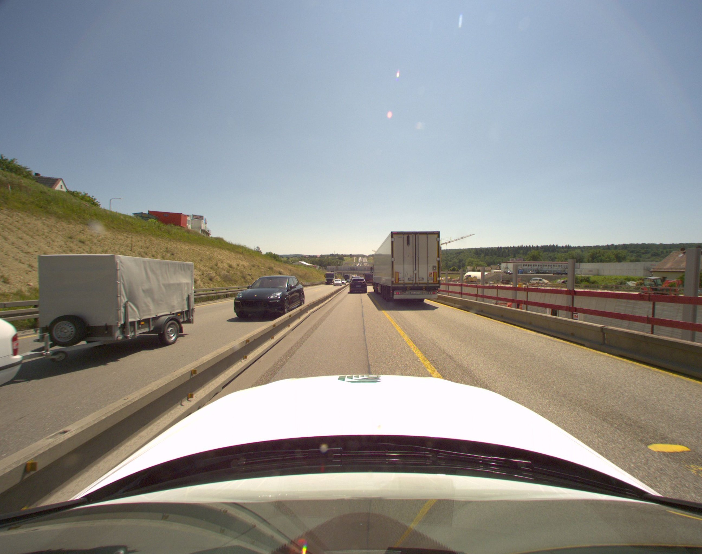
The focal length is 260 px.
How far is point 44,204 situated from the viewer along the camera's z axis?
1911 cm

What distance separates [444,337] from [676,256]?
8457 centimetres

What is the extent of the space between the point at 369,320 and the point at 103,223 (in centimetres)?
2688

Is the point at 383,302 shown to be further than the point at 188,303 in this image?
Yes

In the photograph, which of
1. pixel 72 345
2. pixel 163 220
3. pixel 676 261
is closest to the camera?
pixel 72 345

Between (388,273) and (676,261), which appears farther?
(676,261)

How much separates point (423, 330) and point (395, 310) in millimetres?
4592

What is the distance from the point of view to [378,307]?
13.3 m

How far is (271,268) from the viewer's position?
54606 millimetres

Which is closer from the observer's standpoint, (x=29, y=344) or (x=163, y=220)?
(x=29, y=344)

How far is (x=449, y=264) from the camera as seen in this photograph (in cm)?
1348

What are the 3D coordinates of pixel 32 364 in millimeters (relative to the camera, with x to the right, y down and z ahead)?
(-4289, 1171, 3485)

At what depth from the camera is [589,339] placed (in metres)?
5.77

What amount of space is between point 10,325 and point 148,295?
91.2 inches

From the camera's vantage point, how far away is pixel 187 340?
6.62m

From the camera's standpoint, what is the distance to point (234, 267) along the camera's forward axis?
1476 inches

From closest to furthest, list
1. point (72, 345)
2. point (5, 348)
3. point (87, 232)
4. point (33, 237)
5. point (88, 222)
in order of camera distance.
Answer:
point (5, 348) → point (72, 345) → point (33, 237) → point (87, 232) → point (88, 222)

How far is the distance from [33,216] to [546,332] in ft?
95.1

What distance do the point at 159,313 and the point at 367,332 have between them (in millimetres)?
5101

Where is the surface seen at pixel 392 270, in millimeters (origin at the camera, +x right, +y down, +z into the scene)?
(1901, -230, 13591)

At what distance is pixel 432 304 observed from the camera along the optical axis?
47.3ft

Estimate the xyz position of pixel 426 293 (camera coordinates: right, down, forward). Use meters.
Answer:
(3.70, 0.96, 13.73)

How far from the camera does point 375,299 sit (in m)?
18.9
